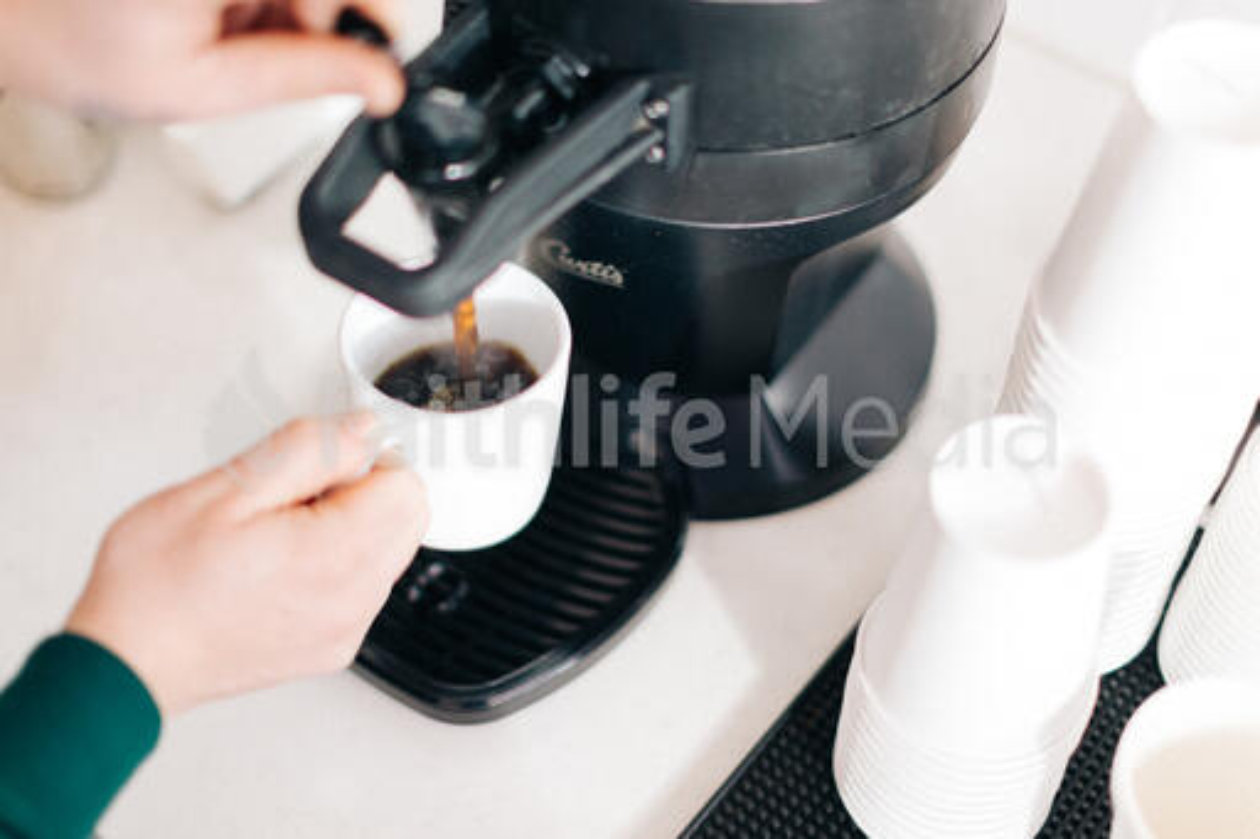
**camera to the machine drip tray distance pls
(in cm)**
80.8 cm

**What is the distance between the camera and the white ceramic cup at x=478, y=441 (cm)?**
72.8 cm

**In this image, which is closer: the spot at pixel x=542, y=596 or the spot at pixel x=262, y=505?**
the spot at pixel x=262, y=505

**Range to the spot at pixel x=842, y=594 (cm)?**
84.2 cm

**What depth does the camera see the spot at pixel x=948, y=697 at (cm)?**
67.4 cm

